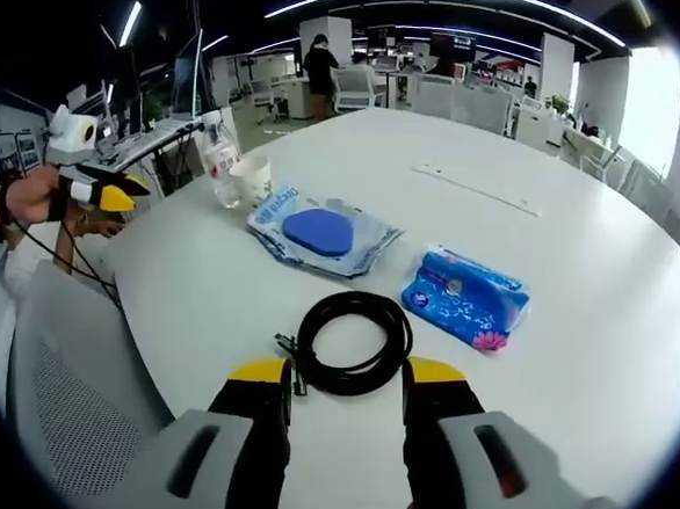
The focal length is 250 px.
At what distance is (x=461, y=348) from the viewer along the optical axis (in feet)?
0.699

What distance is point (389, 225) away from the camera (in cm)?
33.6

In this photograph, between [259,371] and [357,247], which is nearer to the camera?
[259,371]

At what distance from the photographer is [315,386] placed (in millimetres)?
198

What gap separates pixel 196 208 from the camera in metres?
0.441

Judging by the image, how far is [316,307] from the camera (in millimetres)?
252

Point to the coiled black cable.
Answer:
(349,341)

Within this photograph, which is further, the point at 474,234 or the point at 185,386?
the point at 474,234

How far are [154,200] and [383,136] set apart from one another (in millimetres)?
1597

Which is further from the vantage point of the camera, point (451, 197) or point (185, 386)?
point (451, 197)

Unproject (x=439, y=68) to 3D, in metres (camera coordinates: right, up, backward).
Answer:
(1.129, 2.101, -2.025)

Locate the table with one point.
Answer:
(561,246)

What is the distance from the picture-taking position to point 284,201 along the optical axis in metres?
0.387

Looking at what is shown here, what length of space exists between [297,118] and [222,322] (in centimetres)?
454.4

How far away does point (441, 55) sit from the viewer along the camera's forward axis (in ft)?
7.189

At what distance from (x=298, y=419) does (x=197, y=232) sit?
13.62 inches

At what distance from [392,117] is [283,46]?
5.027m

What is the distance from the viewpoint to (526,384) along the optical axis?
0.168 metres

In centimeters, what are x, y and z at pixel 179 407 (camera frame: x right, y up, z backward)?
(-16.2, -15.6, -17.2)
